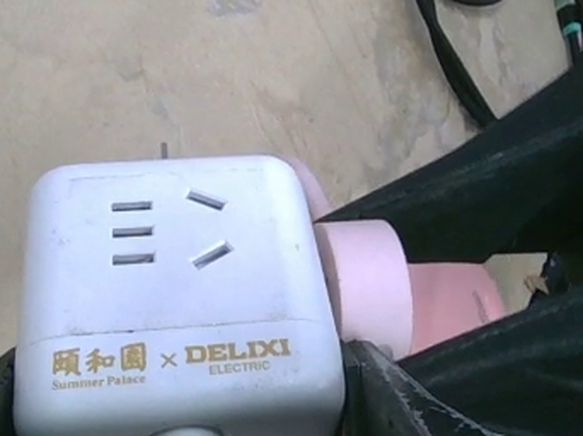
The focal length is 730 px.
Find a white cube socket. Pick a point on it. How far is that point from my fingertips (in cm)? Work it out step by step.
Where the fingertips would meet: at (198, 355), depth ≈ 14.8 cm
White cube socket: at (179, 348), depth ≈ 12.2 cm
Forward = object depth - fingertip depth = 12.2 - 14.8 = -2.6 cm
Right of the fingertips ≈ -0.2 cm
Down from the fingertips ≈ -0.5 cm
Straight-line distance = √(forward² + right² + down²) = √((-2.6)² + (-0.2)² + (-0.5)²) = 2.7 cm
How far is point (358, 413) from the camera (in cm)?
12.7
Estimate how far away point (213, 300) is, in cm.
12.7
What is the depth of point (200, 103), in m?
0.346
